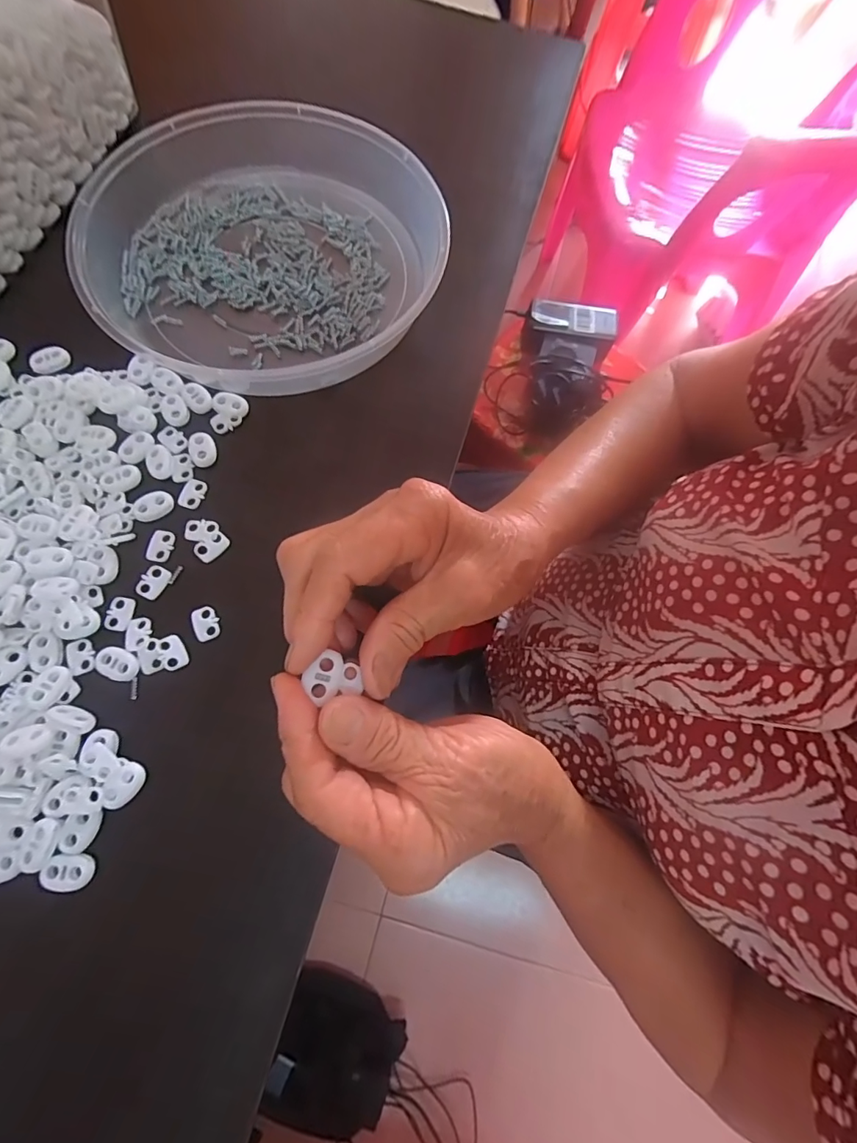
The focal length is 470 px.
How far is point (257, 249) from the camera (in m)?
0.30
